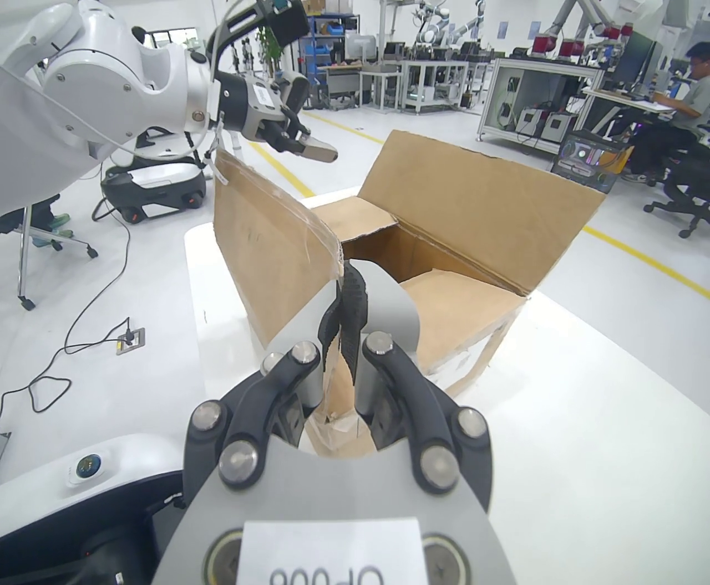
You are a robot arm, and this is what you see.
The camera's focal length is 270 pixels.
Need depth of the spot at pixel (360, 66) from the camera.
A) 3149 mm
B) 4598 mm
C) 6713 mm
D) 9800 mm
B
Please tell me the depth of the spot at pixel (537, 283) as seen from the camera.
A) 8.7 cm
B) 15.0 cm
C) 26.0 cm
C
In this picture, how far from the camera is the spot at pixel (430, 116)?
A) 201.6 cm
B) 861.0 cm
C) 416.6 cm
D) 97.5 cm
C
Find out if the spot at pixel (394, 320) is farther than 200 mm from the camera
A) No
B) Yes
A
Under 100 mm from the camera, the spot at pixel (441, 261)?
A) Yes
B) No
B
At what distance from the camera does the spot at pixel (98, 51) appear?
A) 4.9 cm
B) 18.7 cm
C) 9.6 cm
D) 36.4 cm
B
